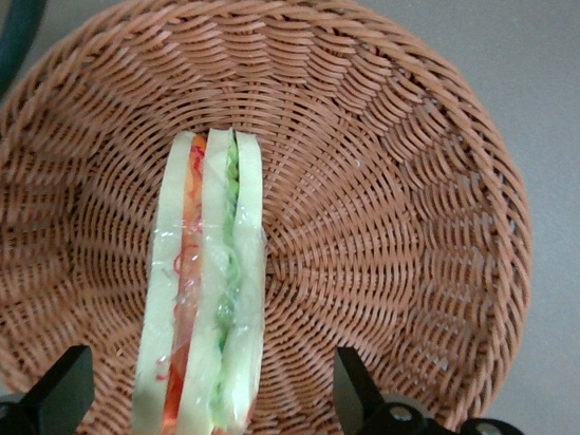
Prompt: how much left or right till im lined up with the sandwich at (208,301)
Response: left 0.3 centimeters

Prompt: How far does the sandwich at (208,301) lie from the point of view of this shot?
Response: 16.5 centimeters

